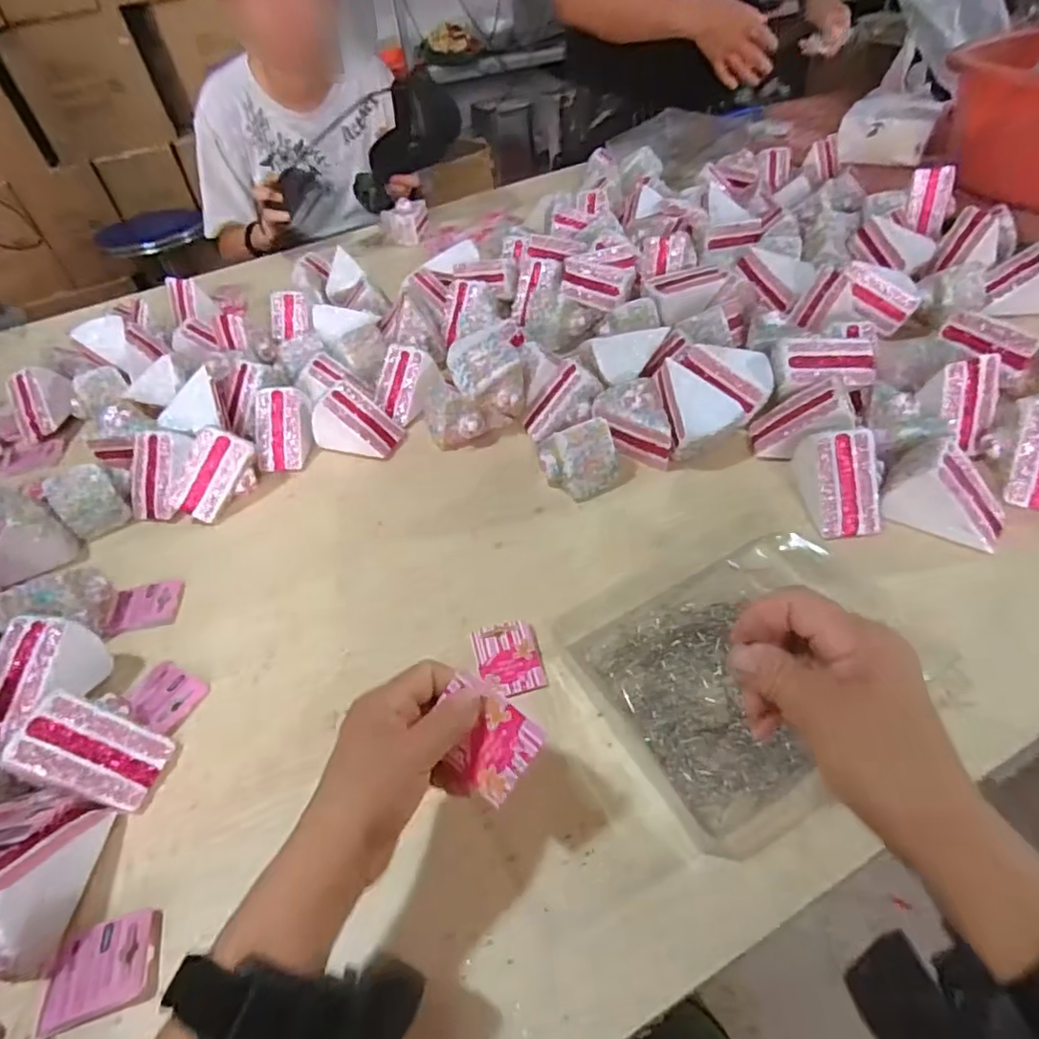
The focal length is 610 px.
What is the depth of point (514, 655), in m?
0.46
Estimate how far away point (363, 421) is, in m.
0.61
